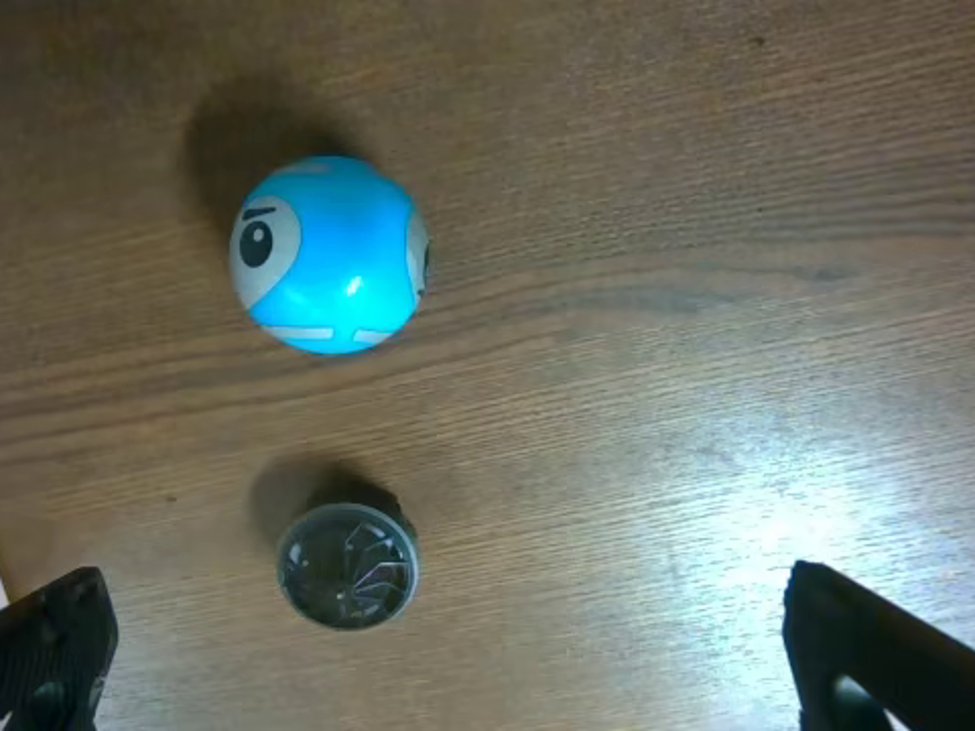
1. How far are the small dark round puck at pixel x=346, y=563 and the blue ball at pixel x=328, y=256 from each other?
Approx. 0.117 meters
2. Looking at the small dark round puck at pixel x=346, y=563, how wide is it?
Approx. 0.050 meters
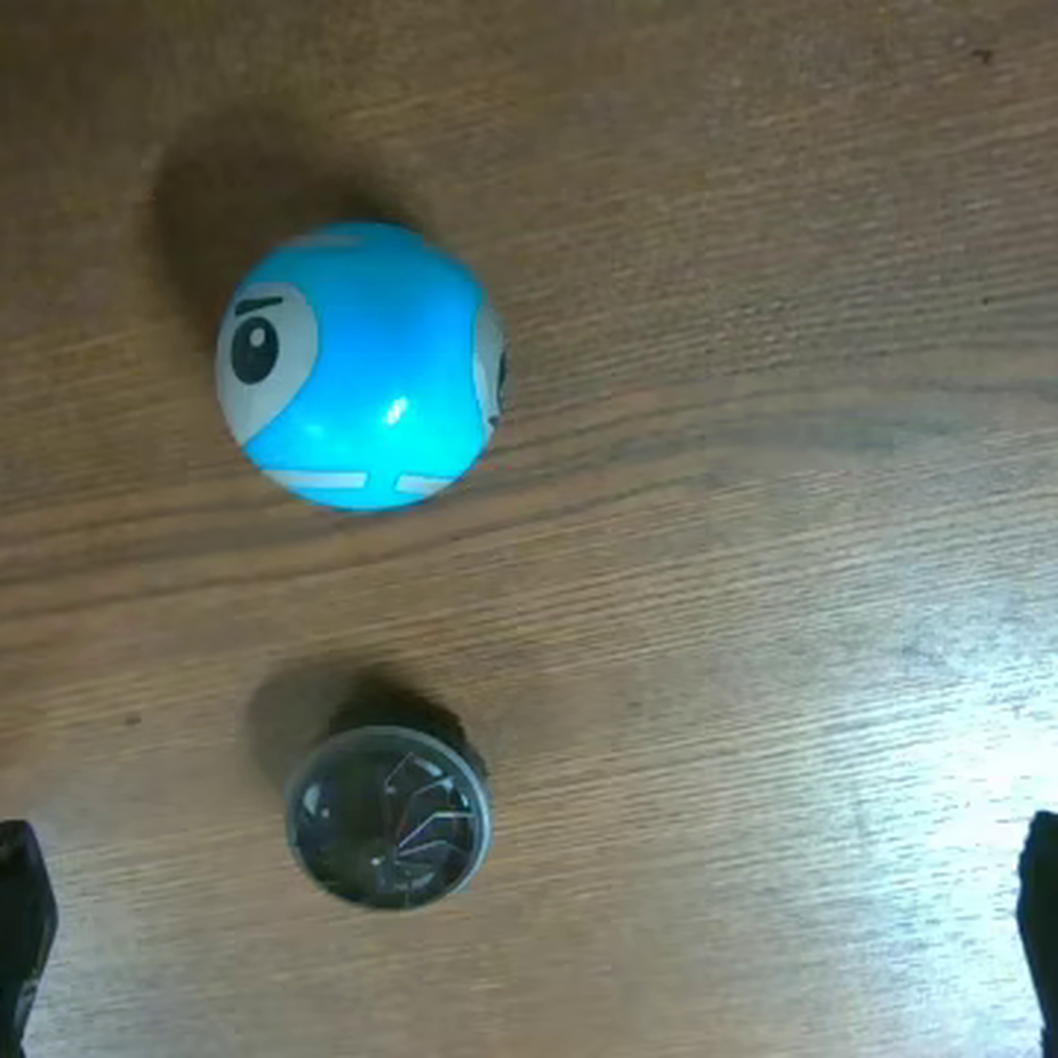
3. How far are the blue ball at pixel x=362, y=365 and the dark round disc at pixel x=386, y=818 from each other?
Approx. 0.119 meters
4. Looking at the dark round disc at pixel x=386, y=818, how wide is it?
Approx. 0.050 meters
